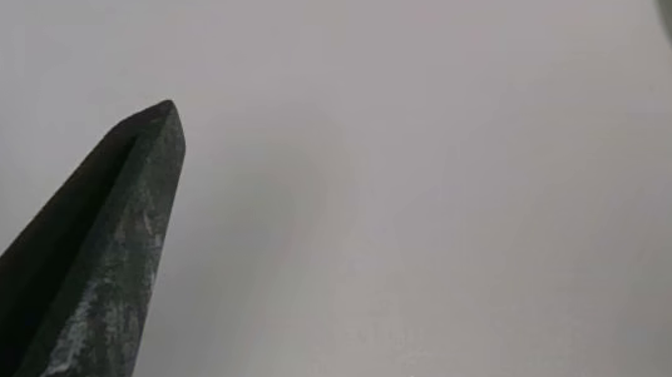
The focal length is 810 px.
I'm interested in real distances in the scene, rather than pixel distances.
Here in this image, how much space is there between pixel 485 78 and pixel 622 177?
0.06 meters

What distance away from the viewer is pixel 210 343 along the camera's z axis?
244mm

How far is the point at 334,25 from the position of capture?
0.873ft

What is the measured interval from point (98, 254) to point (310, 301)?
0.518 feet

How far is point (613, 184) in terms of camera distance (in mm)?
259

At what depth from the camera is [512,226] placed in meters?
0.26

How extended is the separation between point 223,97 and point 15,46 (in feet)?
0.21

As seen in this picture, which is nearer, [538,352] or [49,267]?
[49,267]

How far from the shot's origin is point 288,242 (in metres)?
0.25

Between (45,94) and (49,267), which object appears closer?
(49,267)

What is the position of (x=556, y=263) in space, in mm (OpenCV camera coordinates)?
(71, 24, 253)

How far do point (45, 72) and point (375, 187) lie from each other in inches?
4.24

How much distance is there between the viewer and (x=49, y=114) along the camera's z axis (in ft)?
0.84

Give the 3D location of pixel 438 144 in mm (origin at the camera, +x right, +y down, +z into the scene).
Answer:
(34, -14, 259)

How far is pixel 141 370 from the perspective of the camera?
0.24 m

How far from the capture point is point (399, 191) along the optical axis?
256mm

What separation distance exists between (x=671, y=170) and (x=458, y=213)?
0.07 meters

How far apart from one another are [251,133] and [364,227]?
0.05m

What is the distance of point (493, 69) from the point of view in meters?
0.27

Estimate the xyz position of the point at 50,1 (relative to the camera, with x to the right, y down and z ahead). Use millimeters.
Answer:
(-89, -59, 264)
